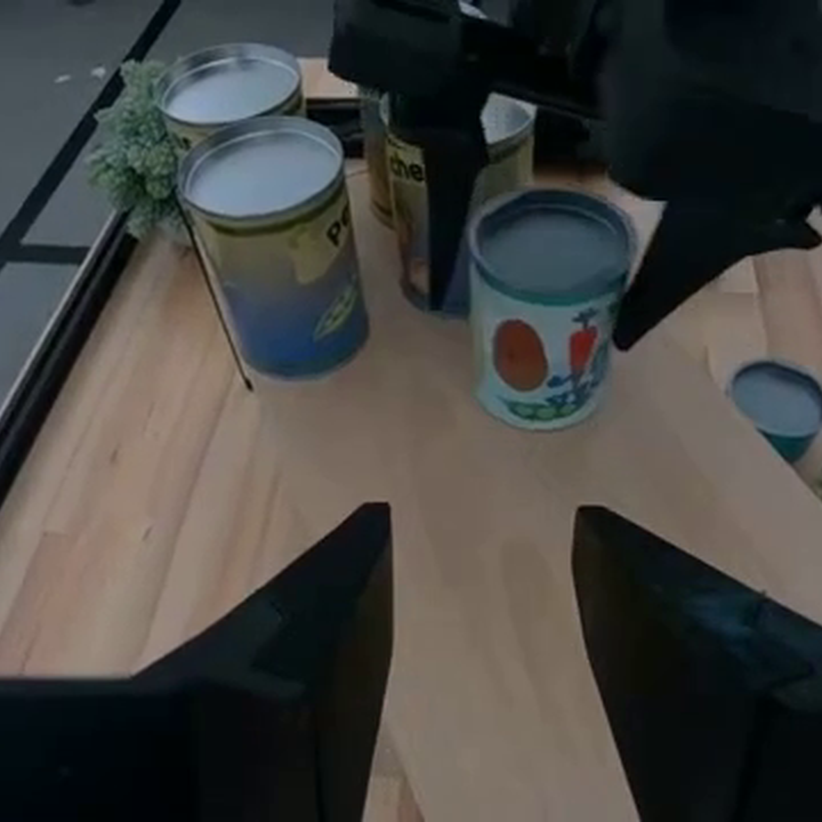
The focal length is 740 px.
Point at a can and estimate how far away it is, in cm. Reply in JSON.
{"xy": [259, 179], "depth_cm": 29.5}
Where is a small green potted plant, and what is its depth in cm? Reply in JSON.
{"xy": [133, 160], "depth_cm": 54.9}
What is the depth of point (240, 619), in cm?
7.0
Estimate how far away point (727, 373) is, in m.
0.54
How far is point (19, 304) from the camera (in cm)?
197.5
